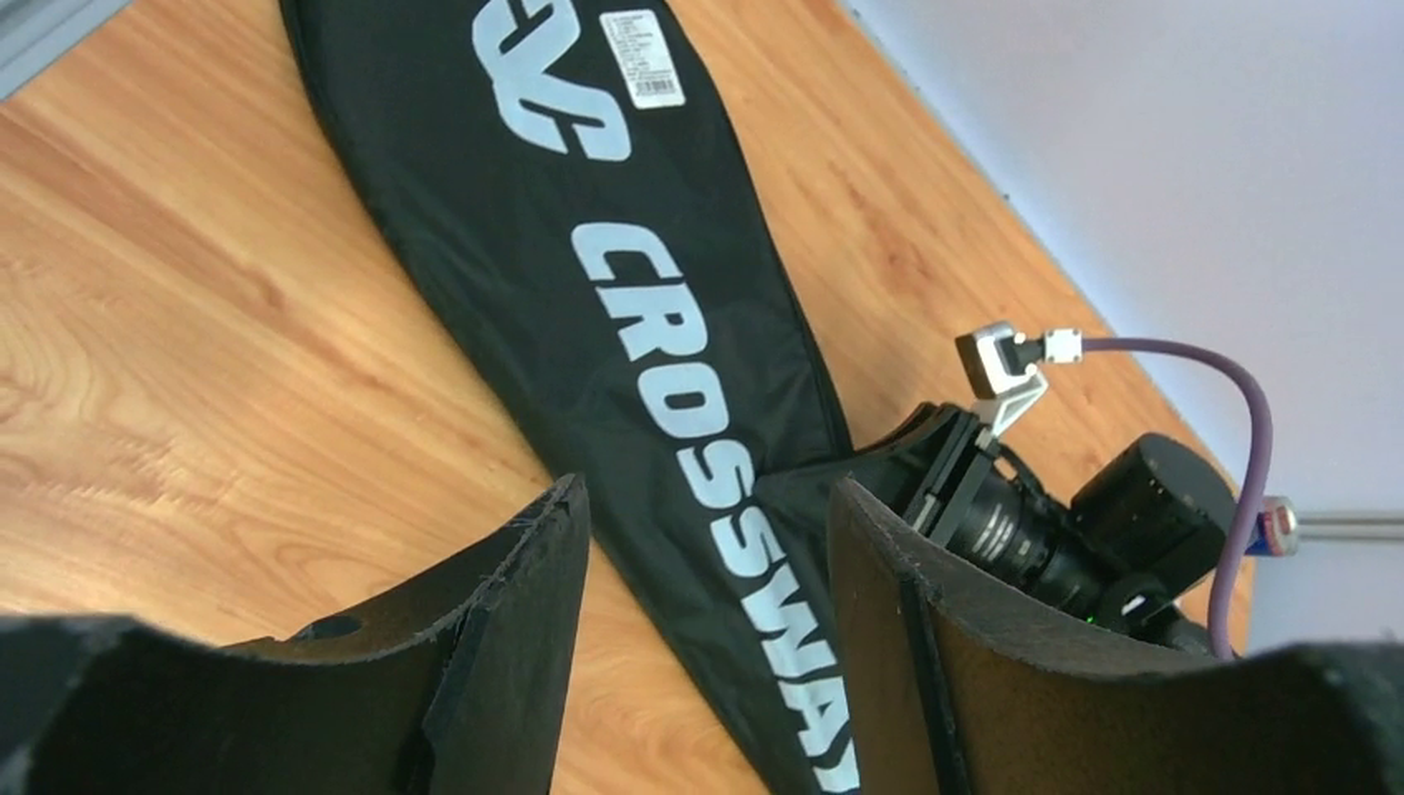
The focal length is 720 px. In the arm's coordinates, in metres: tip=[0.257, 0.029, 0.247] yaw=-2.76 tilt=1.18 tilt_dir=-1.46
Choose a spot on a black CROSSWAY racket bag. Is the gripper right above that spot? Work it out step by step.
Black CROSSWAY racket bag: at (663, 332)
Where the gripper would land: (434, 523)
Offset right in the picture ≈ 0.104 m
Offset up in the picture ≈ 0.106 m
Picture right, in the arm's axes = (cos(yaw), sin(yaw)) = (cos(-2.76), sin(-2.76)) = (-0.928, -0.372)
Picture up, in the arm's axes = (-sin(yaw), cos(yaw)) = (0.372, -0.928)
Move = offset right * picture right + offset up * picture up = 0.104 * (-0.928, -0.372) + 0.106 * (0.372, -0.928) = (-0.057, -0.137) m
Target = tip + move = (0.257, 0.029) + (-0.057, -0.137) = (0.200, -0.108) m
Distance to move = sqrt((-0.057)^2 + (-0.137)^2) = 0.148 m
Lined up (within 0.02 m)? 0.148 >= 0.02, so no
